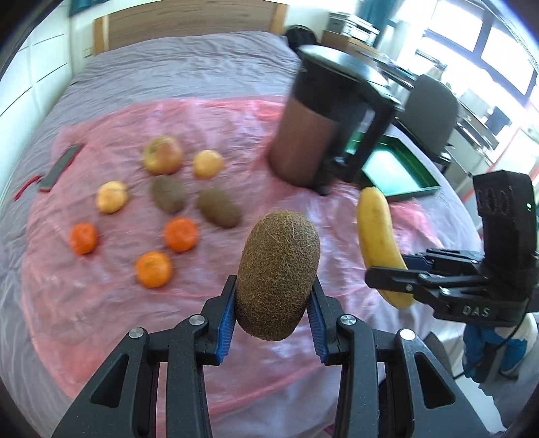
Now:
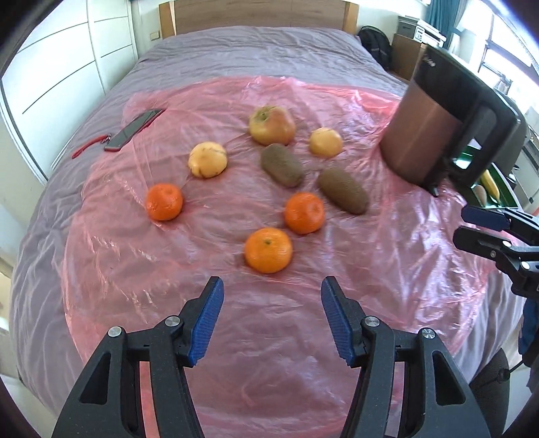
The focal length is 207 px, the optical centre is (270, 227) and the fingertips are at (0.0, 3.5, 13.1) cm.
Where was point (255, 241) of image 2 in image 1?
[141, 264]
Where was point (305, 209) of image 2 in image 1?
[176, 233]
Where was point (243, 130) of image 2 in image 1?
[141, 163]
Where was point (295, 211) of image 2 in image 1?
[170, 235]
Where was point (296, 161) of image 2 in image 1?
[178, 188]
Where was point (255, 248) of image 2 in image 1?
[142, 269]
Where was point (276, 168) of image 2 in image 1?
[161, 198]
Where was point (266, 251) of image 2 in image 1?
[149, 271]
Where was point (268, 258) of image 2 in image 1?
[151, 276]
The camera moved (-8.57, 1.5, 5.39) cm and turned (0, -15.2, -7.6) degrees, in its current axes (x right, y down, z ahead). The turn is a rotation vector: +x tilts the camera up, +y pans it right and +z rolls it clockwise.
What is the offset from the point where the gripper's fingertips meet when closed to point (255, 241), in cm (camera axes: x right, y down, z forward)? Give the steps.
Same point in image 1: (141, 264)
Lens distortion: too large to triangulate
Depth by eye ≈ 19.4 cm
Right of the camera = (x - centre x) × depth / focal length = (255 - 270) × 19.4 / 207 = -1.4 cm
Down from the camera = (y - centre y) × depth / focal length = (241 - 227) × 19.4 / 207 = 1.3 cm
From the fingertips = (right, down, depth) - fingertips = (-1.4, 1.3, 19.4) - (0.0, 3.5, 13.1) = (-1.4, -2.2, 6.3) cm
Is that point where the fingertips would close? no
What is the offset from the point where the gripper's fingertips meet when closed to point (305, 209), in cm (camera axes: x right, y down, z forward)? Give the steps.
Same point in image 1: (176, 233)
Lens distortion: too large to triangulate
Depth by eye ≈ 21.5 cm
Right of the camera = (x - centre x) × depth / focal length = (305 - 270) × 21.5 / 207 = 3.6 cm
Down from the camera = (y - centre y) × depth / focal length = (209 - 227) × 21.5 / 207 = -1.9 cm
From the fingertips = (right, down, depth) - fingertips = (3.6, -1.9, 21.5) - (0.0, 3.5, 13.1) = (3.6, -5.4, 8.4) cm
Is that point where the fingertips would close? no
